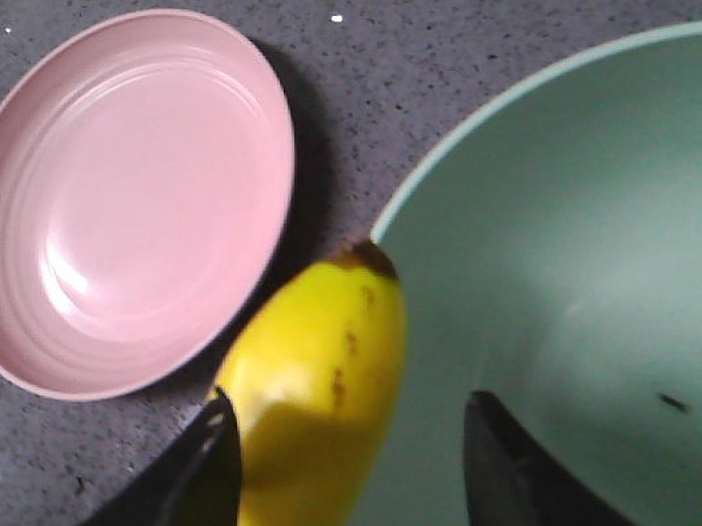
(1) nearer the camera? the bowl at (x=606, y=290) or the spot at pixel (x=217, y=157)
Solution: the bowl at (x=606, y=290)
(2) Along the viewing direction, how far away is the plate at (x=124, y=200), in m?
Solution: about 0.334 meters
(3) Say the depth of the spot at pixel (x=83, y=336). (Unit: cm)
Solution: about 31.5 centimeters
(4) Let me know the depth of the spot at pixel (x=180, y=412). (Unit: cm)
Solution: about 29.2 centimeters
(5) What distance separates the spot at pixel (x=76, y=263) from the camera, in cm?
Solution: about 33.2 centimeters
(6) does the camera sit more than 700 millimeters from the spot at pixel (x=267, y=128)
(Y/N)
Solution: N
